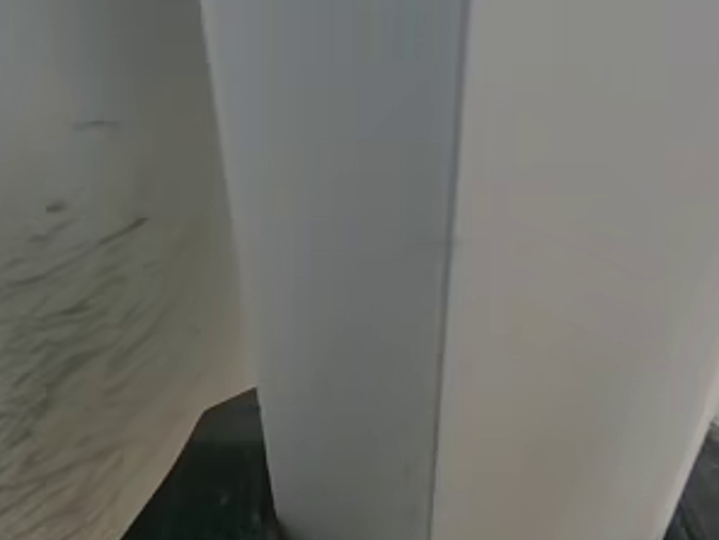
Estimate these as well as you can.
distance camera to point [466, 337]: 2.1 inches
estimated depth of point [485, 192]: 2.0 inches
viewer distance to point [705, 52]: 1.9 inches
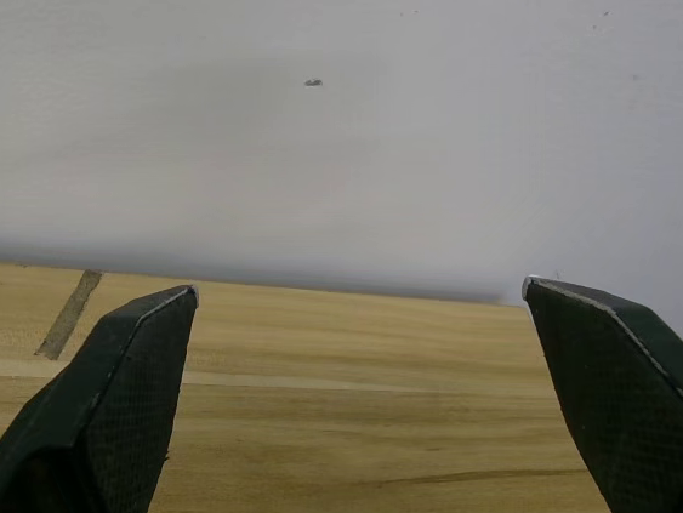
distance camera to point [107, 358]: 2.6 inches
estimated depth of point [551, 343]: 3.6 inches
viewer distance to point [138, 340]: 2.8 inches
